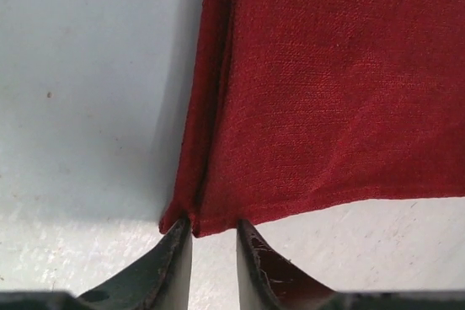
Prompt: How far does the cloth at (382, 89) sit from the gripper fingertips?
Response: ~9.3 cm.

